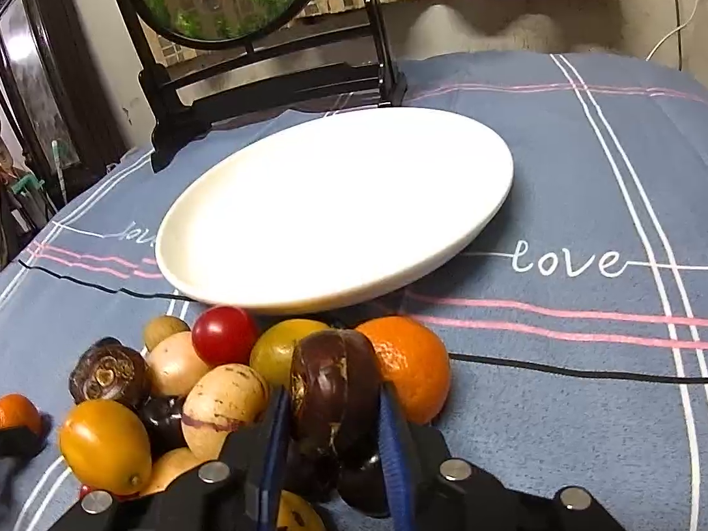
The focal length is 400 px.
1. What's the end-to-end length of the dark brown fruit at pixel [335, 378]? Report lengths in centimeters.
~3.7 cm
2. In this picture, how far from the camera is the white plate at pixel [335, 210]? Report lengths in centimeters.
~28.4 cm
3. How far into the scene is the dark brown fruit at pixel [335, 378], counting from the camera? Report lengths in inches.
~4.2 in
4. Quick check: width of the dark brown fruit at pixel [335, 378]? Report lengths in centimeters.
~2.4 cm
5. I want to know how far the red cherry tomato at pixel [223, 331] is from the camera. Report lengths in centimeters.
~17.6 cm
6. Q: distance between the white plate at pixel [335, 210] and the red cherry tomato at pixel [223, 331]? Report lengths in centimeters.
~14.1 cm
